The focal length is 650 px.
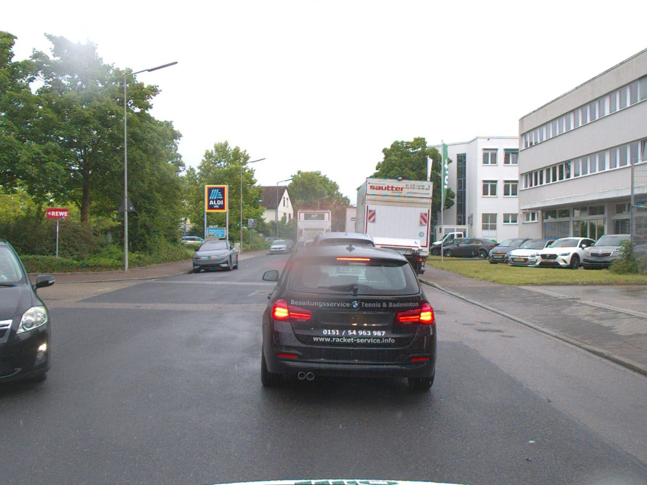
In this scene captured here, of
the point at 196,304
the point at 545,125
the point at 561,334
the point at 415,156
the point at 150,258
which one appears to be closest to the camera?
the point at 561,334

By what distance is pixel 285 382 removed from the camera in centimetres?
587

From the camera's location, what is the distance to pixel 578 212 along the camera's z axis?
51.5 meters

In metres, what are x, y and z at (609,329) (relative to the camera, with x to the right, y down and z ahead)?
(5.14, 1.49, 11.84)

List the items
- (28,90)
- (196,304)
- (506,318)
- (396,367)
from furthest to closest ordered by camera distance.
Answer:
(28,90), (196,304), (506,318), (396,367)

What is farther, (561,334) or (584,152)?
(584,152)

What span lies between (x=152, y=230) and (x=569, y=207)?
33360mm

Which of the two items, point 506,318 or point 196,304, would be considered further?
point 196,304

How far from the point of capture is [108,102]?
28.8 meters

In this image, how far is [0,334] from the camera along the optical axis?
6.28 metres

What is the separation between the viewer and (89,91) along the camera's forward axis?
96.6 ft

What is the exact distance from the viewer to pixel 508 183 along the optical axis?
77667 mm

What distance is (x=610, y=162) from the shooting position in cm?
4564

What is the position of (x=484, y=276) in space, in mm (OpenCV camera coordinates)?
(6104, 1237, 24854)

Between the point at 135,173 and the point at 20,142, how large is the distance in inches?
203

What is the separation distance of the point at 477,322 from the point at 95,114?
854 inches

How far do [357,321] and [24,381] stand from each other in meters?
3.60

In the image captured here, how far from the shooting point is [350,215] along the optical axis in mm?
49486

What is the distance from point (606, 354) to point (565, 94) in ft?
154

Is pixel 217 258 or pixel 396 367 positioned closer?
pixel 396 367

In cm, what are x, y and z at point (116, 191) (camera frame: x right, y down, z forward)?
(-1140, -268, 3579)

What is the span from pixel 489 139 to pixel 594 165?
95.7 ft

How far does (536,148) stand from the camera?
2311 inches
